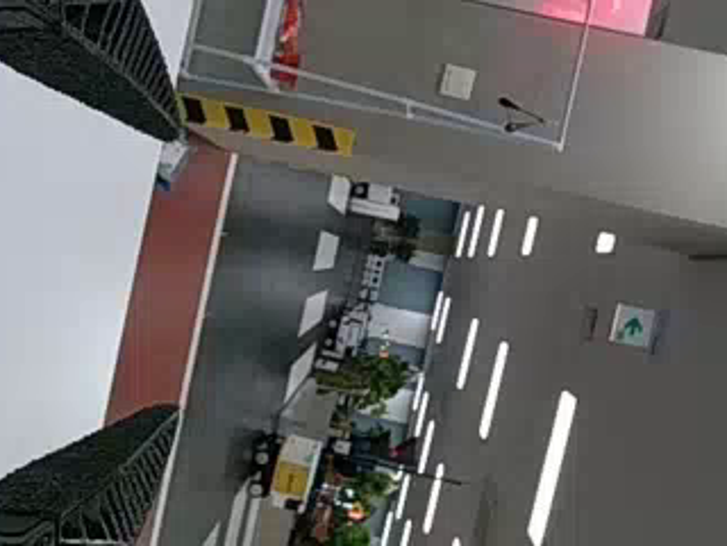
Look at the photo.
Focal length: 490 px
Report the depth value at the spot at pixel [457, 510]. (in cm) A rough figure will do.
roughly 676 cm
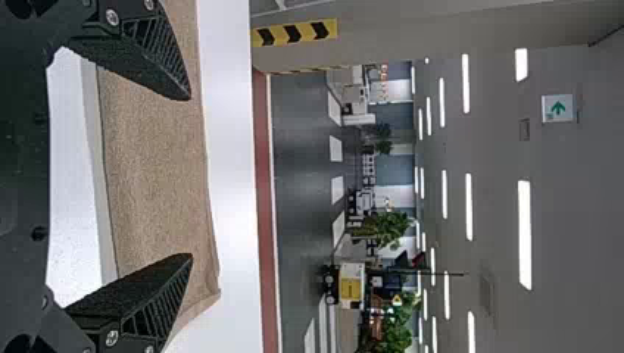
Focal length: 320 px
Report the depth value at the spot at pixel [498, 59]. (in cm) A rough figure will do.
roughly 437 cm
